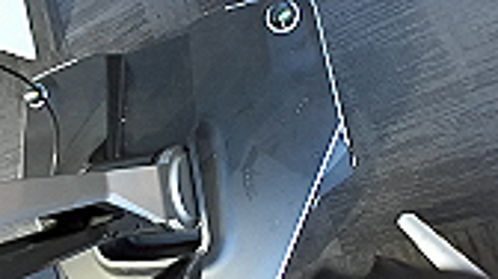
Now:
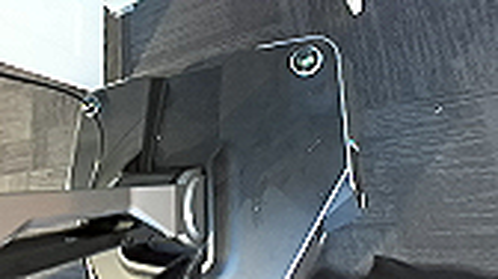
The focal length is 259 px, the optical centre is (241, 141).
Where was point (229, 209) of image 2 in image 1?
[218, 185]
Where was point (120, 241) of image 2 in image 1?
[101, 236]
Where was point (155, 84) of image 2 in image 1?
[112, 62]
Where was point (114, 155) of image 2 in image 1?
[73, 148]
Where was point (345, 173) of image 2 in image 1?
[339, 129]
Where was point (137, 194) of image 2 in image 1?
[114, 178]
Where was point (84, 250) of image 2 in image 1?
[57, 252]
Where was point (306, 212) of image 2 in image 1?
[303, 176]
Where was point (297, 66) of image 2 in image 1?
[274, 23]
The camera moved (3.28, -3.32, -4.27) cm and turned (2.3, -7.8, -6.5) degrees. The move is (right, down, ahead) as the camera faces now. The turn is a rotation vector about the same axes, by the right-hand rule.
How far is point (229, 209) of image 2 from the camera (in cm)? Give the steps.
Match in image 1: (218, 185)
Lens distortion: small
With the camera's turn undone = (218, 185) rotated by (-2.3, 7.8, 6.5) degrees = (248, 195)
Shift in x = 248 - 229 = 19 px
Pixels from centre = 248 - 241 = 7 px
Depth = (focal length × move right - pixels from centre × move ahead) / shift = (259 × 3.28 - 7 × (-4.27)) / 19 = (849.52 - (-29.89)) / 19 = 879.41 / 19 = 46.3 cm
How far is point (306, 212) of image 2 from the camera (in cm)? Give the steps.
Match in image 1: (303, 176)
Lens distortion: small
With the camera's turn undone = (303, 176) rotated by (-2.3, 7.8, 6.5) degrees = (337, 198)
Shift in x = 337 - 306 = 31 px
Pixels from centre = 337 - 241 = 96 px
Depth = (focal length × move right - pixels from centre × move ahead) / shift = (259 × 3.28 - 96 × (-4.27)) / 31 = (849.52 - (-409.92)) / 31 = 1259.44 / 31 = 40.6 cm
